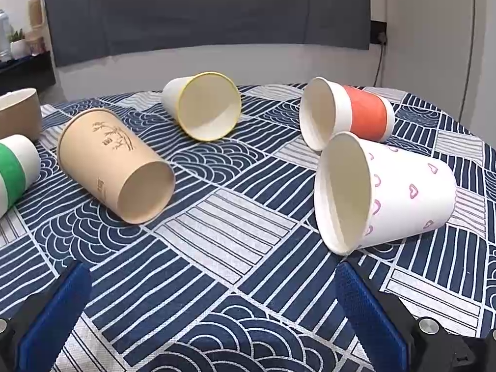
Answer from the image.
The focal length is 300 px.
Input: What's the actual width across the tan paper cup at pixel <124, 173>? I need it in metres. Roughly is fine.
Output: ~0.05 metres.
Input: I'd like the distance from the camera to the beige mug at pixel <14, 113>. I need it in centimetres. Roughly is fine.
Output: ~31 centimetres.
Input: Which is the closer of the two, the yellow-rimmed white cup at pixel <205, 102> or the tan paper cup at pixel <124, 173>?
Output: The tan paper cup.
